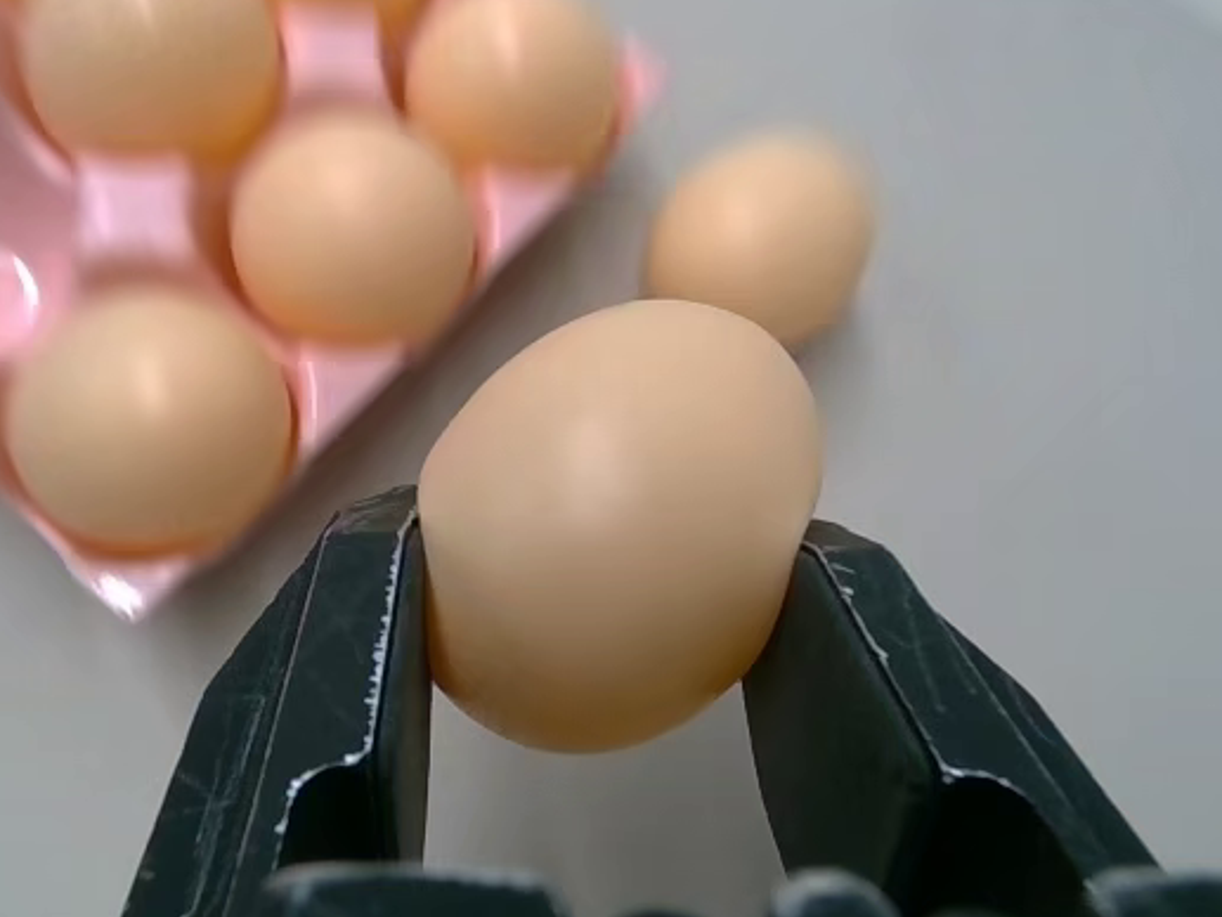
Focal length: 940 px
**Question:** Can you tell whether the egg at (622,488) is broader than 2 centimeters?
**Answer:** Yep.

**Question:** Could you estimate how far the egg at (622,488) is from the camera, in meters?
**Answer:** 0.079 meters.

